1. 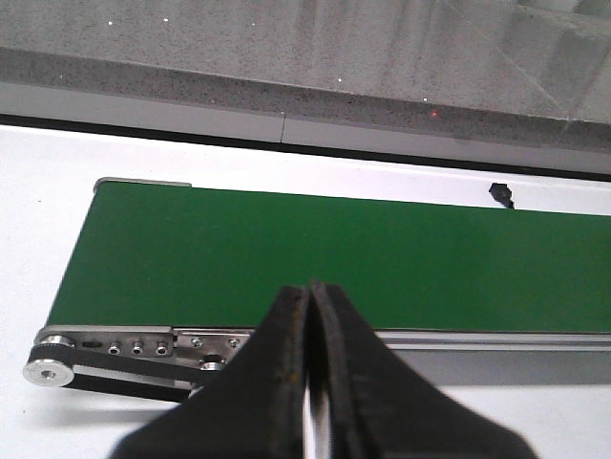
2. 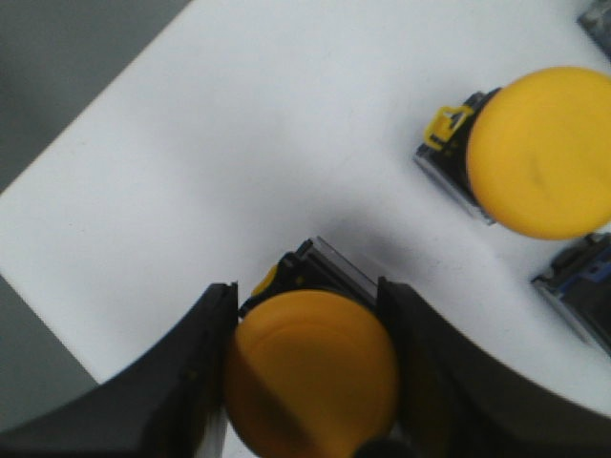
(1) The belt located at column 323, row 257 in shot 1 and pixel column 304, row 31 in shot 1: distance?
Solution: About 44.9 centimeters, straight-line.
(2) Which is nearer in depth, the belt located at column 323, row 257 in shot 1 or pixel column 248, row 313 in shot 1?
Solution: That's pixel column 248, row 313 in shot 1.
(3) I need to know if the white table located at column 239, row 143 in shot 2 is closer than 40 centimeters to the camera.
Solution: Yep
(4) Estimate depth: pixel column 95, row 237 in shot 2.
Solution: Approximately 18.7 centimeters.
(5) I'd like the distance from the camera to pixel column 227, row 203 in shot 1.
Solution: Depth: 41.0 centimeters.
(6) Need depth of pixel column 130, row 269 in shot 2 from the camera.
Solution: I'd say 18.7 centimeters.
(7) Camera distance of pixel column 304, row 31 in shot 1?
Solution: It's about 70.9 centimeters away.
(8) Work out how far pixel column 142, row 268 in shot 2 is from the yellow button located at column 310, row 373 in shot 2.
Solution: roughly 11.2 centimeters
